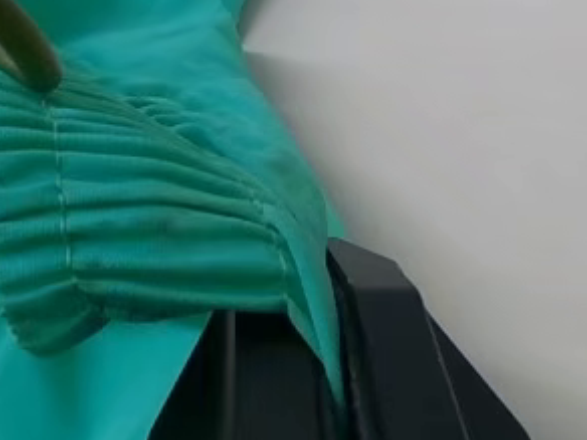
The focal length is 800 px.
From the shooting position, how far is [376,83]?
216 mm

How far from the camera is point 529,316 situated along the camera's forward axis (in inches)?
5.96

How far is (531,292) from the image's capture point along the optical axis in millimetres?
155

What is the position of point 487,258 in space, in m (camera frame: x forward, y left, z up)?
(0.163, -0.038, -0.007)

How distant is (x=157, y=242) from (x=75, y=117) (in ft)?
0.063

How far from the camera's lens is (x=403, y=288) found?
7.4 centimetres

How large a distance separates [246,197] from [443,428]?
0.099 ft

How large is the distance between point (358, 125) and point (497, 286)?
64mm

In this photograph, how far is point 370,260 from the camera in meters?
0.078

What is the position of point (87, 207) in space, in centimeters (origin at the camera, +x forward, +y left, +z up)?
(8.2, 2.2, 0.1)

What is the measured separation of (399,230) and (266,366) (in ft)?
0.369

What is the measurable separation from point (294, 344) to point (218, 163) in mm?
25

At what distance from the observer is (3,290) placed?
83mm

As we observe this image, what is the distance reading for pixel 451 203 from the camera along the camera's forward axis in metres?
0.176

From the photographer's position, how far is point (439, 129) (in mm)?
194

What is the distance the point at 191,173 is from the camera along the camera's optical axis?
83 millimetres

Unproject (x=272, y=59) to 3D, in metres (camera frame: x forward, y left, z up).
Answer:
(0.244, 0.007, 0.050)
